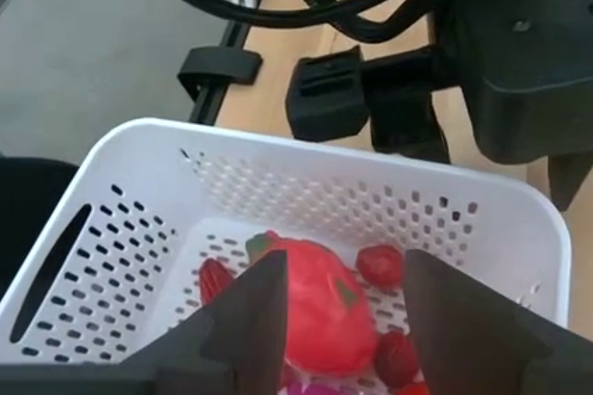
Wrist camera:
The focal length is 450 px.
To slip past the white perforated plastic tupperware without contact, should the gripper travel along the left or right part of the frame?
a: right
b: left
a: right
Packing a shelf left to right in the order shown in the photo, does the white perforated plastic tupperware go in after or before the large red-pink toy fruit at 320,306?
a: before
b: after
a: before
